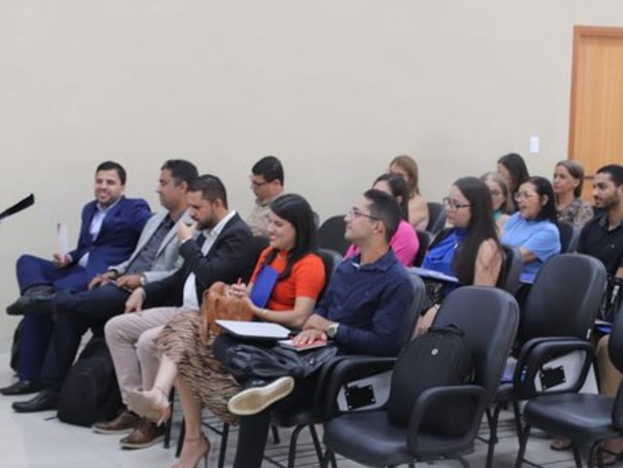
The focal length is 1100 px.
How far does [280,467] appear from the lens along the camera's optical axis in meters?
4.24

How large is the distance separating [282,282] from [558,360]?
1134 mm

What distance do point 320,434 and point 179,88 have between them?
2.97m

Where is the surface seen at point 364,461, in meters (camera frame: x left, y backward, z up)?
(-0.17, -3.51, -0.73)

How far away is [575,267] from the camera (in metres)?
4.53

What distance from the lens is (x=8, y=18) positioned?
671cm

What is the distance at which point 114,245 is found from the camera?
230 inches

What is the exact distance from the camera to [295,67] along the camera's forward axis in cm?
761

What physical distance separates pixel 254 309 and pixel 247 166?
3.32m

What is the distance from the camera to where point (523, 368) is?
14.0ft

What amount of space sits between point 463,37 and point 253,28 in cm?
172

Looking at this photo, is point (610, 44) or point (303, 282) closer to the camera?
point (303, 282)

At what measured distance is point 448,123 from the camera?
8.22m

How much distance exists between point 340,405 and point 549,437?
152 centimetres

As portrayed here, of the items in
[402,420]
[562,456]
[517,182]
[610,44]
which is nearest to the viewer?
[402,420]

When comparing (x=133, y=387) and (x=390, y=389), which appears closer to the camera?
(x=390, y=389)

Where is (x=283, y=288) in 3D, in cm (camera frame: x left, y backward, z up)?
(11, -441, -22)

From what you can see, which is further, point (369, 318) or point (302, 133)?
point (302, 133)

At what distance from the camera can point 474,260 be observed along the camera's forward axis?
4.71 meters

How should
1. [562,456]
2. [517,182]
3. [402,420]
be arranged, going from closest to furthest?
[402,420], [562,456], [517,182]

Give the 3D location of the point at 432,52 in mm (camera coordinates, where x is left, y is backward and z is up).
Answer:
(-890, -8105, 1332)

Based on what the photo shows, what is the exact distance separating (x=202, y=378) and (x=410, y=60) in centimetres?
431

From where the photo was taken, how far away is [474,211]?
479 centimetres
